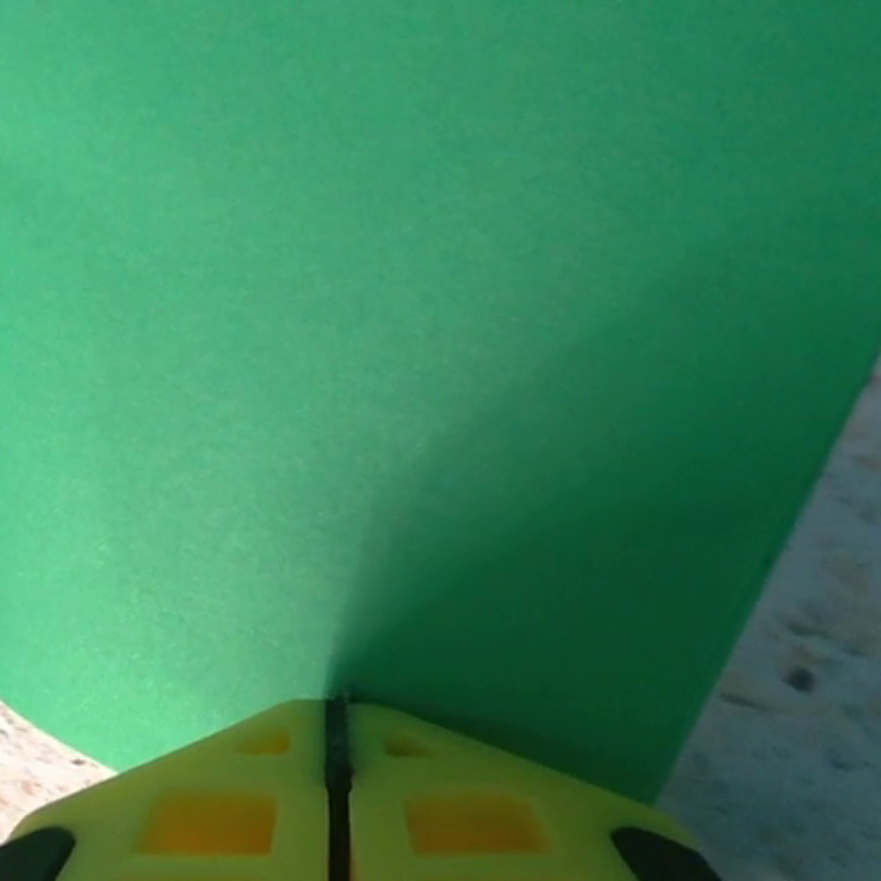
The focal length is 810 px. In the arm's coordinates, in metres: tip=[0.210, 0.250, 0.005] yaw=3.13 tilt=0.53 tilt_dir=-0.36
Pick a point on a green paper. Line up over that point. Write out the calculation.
Green paper: at (433, 297)
Where the gripper would land: (342, 741)
Gap right in the picture: about 0.010 m
Gap up in the picture: about 0.051 m
Picture right, in the arm's axes = (cos(yaw), sin(yaw)) = (cos(3.13), sin(3.13)) = (-1.000, 0.012)
Picture up, in the arm's axes = (-sin(yaw), cos(yaw)) = (-0.012, -1.000)
Move = gap right * picture right + gap up * picture up = 0.010 * (-1.000, 0.012) + 0.051 * (-0.012, -1.000) = (-0.011, -0.051) m
Goal = tip + move = (0.210, 0.250) + (-0.011, -0.051) = (0.199, 0.199) m
Distance to move = sqrt((-0.011)^2 + (-0.051)^2) = 0.052 m
Lined up already (within 0.02 m)? 0.052 >= 0.02, so no
